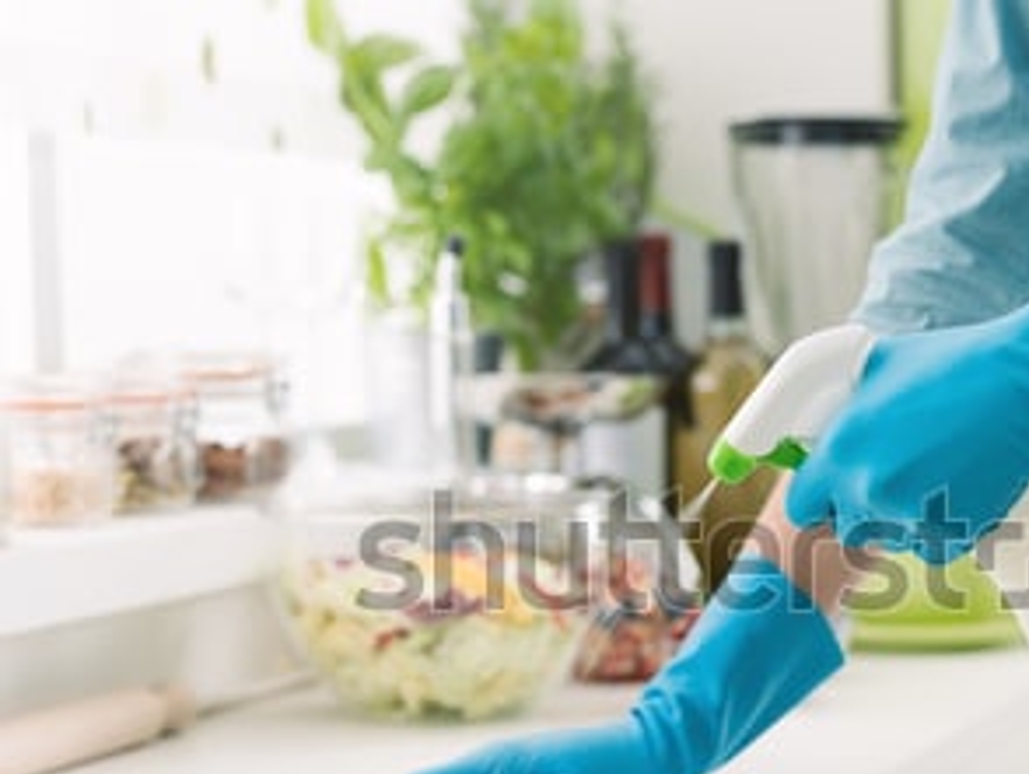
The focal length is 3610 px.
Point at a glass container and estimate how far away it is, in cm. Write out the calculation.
Location: (155, 443)
Edges: (148, 376), (159, 509)
Apparent size = √((159 - 148)² + (509 - 376)²) = 133 px
Physical size ≈ 9.5 cm
Depth = focal length · physical size / apparent size = 3610 · 9.5 / 133 = 257.9 cm
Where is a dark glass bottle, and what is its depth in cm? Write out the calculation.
Location: (624, 387)
Edges: (621, 239), (635, 492)
Apparent size = √((635 - 621)² + (492 - 239)²) = 253 px
Physical size ≈ 20.4 cm
Depth = focal length · physical size / apparent size = 3610 · 20.4 / 253 = 291.1 cm
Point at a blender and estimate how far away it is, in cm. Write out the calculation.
Location: (810, 215)
Edges: (778, 351), (827, 117)
Apparent size = √((827 - 778)² + (351 - 117)²) = 239 px
Physical size ≈ 20.9 cm
Depth = focal length · physical size / apparent size = 3610 · 20.9 / 239 = 315.7 cm
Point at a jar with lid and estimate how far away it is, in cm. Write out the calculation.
Location: (239, 425)
Edges: (229, 355), (250, 499)
Apparent size = √((250 - 229)² + (499 - 355)²) = 146 px
Physical size ≈ 10.7 cm
Depth = focal length · physical size / apparent size = 3610 · 10.7 / 146 = 264.6 cm
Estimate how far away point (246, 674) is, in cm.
268.3
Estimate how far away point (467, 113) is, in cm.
309.8
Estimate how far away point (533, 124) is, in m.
3.024
